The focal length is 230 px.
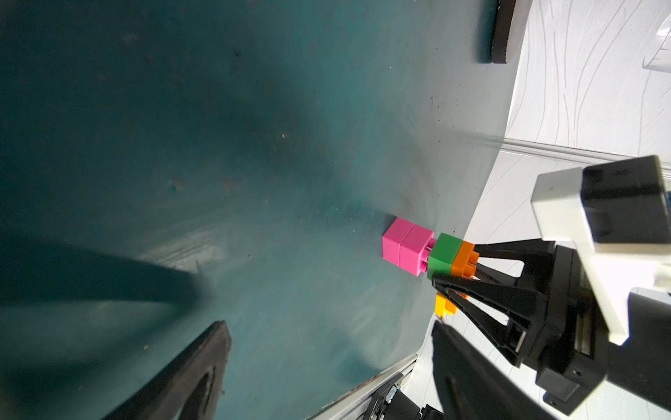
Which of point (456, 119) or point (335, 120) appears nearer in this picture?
point (335, 120)

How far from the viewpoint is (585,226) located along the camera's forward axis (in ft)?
0.370

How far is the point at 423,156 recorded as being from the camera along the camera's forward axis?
9.41 inches

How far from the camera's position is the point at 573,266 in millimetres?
172

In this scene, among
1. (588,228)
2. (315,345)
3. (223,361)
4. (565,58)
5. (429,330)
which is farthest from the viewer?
(429,330)

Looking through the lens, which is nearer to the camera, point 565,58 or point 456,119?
point 456,119

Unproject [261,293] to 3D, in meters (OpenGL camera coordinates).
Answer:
(-0.037, -0.044, -0.122)

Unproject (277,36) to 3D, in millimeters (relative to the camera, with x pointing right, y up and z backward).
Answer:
(-21, 58, -87)

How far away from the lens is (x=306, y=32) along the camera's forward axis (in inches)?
3.77

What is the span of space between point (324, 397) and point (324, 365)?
1.97 inches

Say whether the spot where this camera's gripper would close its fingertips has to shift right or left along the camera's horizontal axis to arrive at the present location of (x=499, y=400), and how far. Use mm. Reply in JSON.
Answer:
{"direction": "right", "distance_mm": 42}

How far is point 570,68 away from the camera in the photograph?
532mm

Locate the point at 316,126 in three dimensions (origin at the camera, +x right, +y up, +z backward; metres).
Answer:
(-0.008, 0.035, -0.115)

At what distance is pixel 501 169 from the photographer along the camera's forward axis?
750 mm

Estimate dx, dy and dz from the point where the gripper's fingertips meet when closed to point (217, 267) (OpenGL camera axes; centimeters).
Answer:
(-4.8, 2.5, -0.3)

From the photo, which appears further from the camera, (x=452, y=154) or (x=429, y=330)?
(x=429, y=330)

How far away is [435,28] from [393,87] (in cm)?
6.7

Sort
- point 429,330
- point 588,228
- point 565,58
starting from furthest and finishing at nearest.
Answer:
1. point 429,330
2. point 565,58
3. point 588,228

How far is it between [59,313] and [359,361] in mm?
285

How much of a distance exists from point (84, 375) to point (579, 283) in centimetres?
26.6

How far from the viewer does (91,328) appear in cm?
7.1

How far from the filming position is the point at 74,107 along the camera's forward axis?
55 millimetres

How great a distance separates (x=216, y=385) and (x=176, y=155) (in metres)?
0.078

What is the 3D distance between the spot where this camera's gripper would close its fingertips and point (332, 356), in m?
0.146

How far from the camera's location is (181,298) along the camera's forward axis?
3.54 inches

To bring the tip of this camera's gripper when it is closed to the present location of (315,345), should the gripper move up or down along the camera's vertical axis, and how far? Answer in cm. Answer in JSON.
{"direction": "down", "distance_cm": 5.4}

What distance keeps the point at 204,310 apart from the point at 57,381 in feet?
0.134
